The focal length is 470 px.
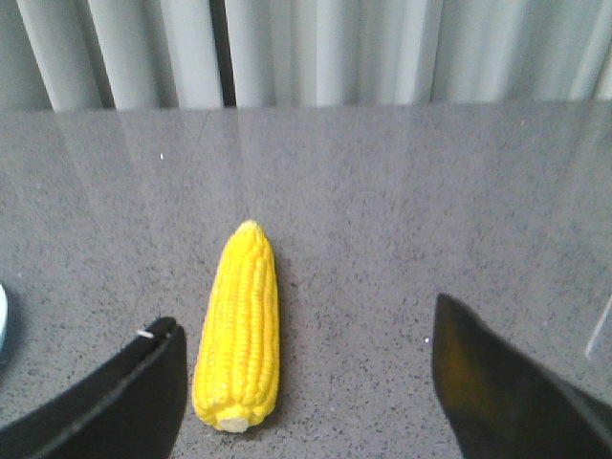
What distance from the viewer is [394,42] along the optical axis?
2.096ft

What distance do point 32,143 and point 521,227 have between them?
568mm

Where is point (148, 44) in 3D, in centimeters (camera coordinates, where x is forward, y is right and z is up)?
(65.0, -21.1, 23.8)

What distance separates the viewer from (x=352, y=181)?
510mm

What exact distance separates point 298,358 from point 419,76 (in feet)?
1.544

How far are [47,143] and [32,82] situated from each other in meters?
0.153

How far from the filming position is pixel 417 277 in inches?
15.36

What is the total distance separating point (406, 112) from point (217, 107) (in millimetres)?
269

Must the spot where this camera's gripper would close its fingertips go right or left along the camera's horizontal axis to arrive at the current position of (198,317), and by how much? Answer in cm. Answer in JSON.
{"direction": "left", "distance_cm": 8.3}

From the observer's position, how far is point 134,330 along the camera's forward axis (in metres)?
0.353

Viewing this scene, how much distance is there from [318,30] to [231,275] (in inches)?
16.18

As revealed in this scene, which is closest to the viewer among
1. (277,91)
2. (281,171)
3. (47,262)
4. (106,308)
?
(106,308)

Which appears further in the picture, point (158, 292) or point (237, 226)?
point (237, 226)

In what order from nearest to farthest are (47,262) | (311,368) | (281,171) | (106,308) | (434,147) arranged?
(311,368)
(106,308)
(47,262)
(281,171)
(434,147)

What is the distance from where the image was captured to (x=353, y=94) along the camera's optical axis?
0.687m

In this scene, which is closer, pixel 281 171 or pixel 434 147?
pixel 281 171

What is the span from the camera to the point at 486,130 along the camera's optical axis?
0.598 m

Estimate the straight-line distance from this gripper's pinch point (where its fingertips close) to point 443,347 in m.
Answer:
0.030

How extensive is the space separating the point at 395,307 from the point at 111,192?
32.0 cm

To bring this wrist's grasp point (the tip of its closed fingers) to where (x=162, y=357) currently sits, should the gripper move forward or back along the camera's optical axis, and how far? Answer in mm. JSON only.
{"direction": "back", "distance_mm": 19}

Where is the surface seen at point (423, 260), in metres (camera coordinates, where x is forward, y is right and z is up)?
(0.407, 0.104, -0.036)

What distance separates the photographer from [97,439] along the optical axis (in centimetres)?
7.1

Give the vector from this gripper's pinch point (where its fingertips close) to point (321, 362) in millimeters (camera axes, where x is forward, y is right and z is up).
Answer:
(210, 10, -68)

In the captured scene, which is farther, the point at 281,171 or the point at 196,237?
the point at 281,171

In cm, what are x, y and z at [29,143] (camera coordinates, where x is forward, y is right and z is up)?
(58.9, -33.9, 9.2)

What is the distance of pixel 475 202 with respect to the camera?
1.553 ft

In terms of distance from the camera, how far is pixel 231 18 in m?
0.616
